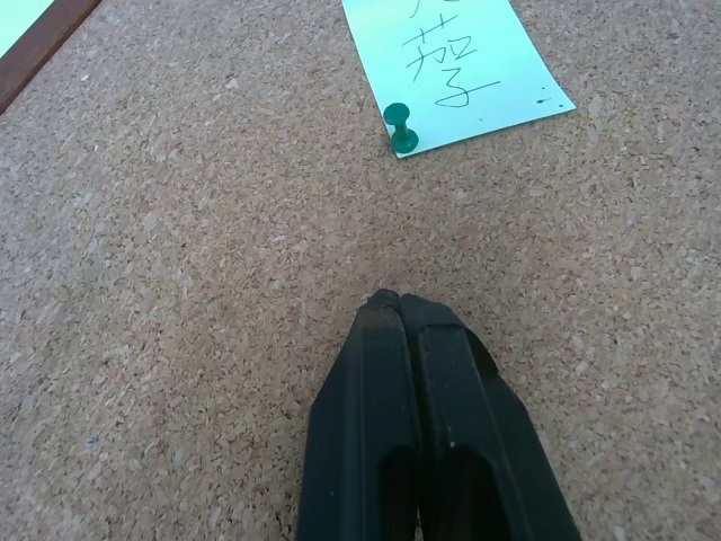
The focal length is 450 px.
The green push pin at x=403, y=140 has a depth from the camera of 12.2 centimeters.
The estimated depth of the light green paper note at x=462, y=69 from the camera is 13.4 centimeters.
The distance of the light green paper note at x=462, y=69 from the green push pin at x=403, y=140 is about 3.3 centimeters.
